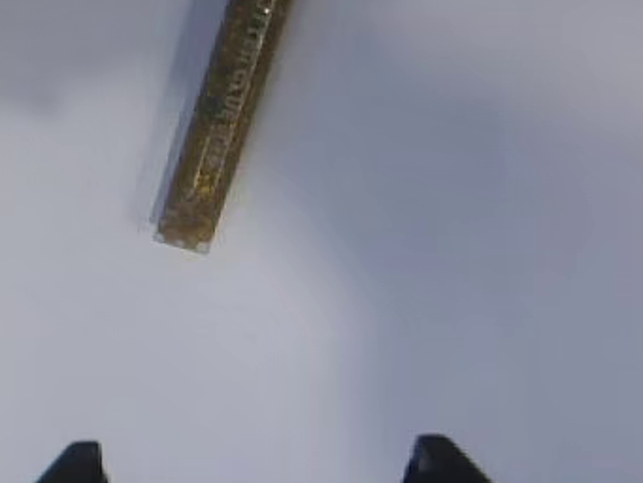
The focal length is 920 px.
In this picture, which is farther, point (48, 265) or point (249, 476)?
point (249, 476)

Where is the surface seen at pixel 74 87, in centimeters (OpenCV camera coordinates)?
(-5.9, -3.7, 22.1)

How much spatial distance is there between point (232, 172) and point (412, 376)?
3.03 inches

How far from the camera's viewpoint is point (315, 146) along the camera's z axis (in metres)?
0.233

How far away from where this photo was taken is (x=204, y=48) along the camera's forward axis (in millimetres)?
223

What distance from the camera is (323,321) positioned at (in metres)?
0.246

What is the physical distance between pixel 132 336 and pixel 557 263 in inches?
4.49

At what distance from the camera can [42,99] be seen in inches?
8.67

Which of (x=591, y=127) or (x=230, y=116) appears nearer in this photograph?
(x=230, y=116)

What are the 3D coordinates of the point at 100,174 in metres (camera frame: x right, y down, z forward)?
(-0.055, -0.017, 0.227)

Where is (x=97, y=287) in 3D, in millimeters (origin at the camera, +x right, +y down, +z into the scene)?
(-58, 12, 234)

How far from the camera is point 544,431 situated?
0.264m

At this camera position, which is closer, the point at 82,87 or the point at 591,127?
the point at 82,87

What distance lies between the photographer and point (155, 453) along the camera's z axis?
0.817ft

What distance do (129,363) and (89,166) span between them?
0.174 ft

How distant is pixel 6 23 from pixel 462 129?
11.4 centimetres

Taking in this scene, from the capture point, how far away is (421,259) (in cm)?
24.5

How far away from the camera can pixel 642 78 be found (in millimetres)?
241

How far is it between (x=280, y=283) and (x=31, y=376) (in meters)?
0.070

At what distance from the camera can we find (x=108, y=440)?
246 mm
